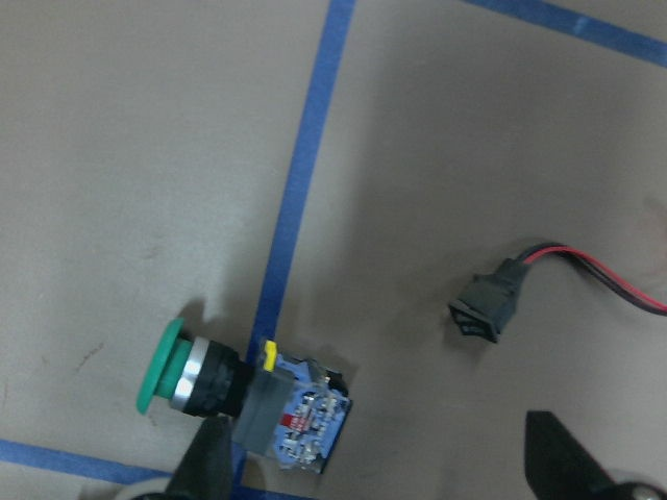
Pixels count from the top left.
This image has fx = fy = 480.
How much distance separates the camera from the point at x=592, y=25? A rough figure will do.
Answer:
21 centimetres
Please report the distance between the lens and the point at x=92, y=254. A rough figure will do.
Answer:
20 centimetres
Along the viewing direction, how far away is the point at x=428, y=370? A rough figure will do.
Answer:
22 centimetres
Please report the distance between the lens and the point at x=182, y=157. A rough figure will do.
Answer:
20 centimetres
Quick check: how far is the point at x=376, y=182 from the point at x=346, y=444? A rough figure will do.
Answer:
12 centimetres
